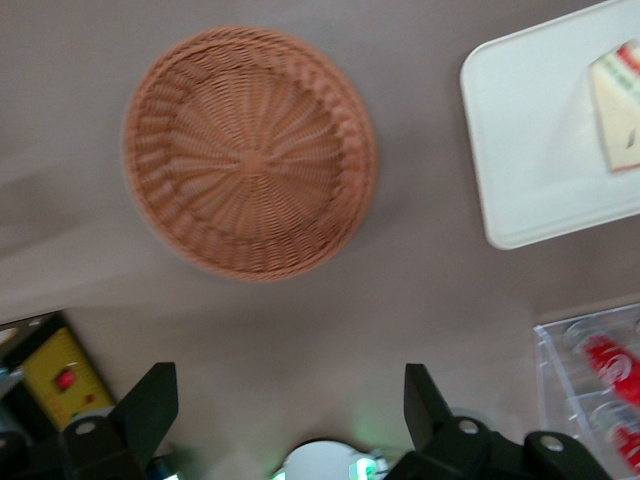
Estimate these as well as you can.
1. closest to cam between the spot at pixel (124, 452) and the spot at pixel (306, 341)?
The spot at pixel (124, 452).
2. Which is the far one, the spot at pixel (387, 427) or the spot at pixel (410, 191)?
It would be the spot at pixel (387, 427).
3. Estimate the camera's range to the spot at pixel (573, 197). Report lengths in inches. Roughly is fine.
Depth: 20 inches.
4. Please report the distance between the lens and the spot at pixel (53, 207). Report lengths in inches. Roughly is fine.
Estimated at 21 inches.
